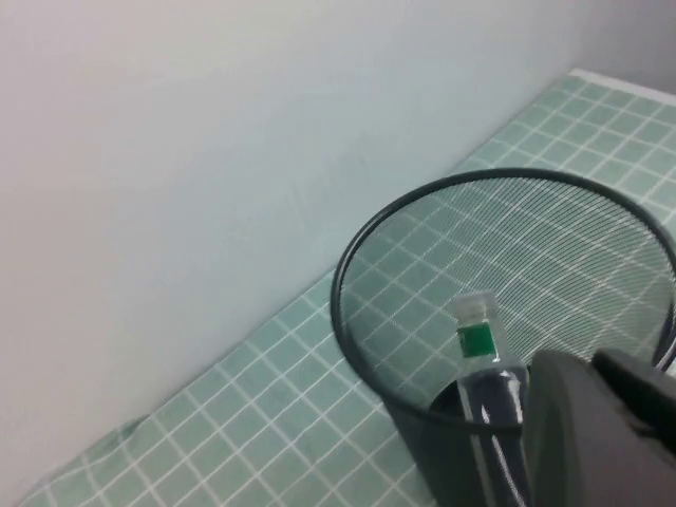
Looking through the camera, the point at x=230, y=193 is about sixty-seven centimetres away.
In terms of distance to the camera, between the point at x=43, y=97 and the point at x=547, y=94 the larger belongs to the point at x=547, y=94.
Looking through the camera, the point at x=549, y=48 is about ninety-two centimetres away.
From where the picture was taken, the point at x=184, y=305 is about seventy-one centimetres away.
The distance of the point at x=285, y=200 from the point at x=93, y=436 is about thirty-four centimetres.
